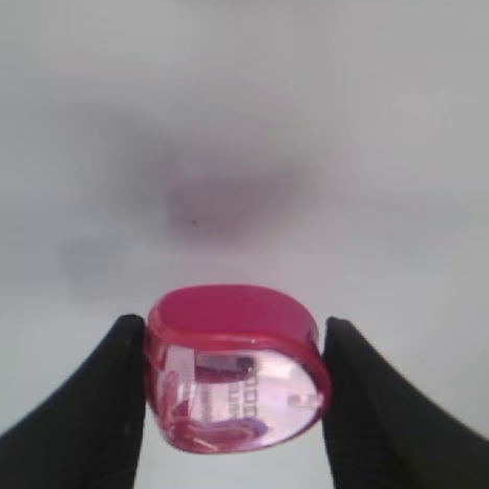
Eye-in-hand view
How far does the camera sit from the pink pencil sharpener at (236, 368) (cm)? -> 9.8 cm
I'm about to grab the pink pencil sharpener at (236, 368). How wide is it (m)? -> 0.035 m
